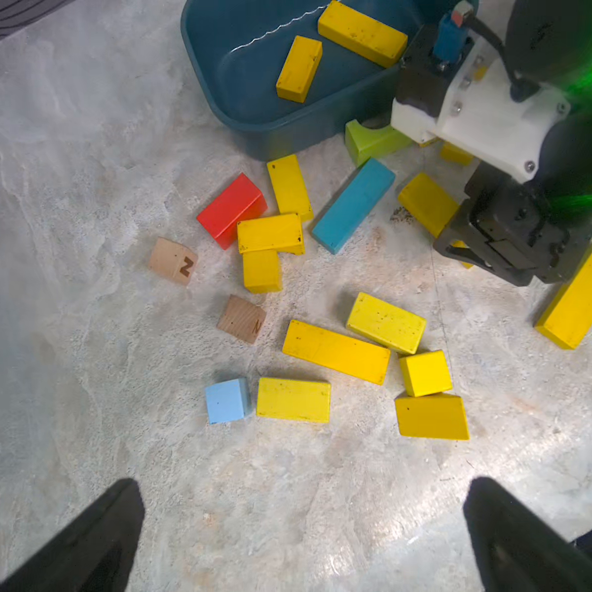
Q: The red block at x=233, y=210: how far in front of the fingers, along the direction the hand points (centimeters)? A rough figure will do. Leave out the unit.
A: 24
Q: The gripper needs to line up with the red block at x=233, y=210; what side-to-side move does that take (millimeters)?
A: 63 left
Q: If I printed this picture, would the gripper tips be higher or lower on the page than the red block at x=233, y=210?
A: lower
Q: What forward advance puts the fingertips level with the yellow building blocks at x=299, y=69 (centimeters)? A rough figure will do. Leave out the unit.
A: 33
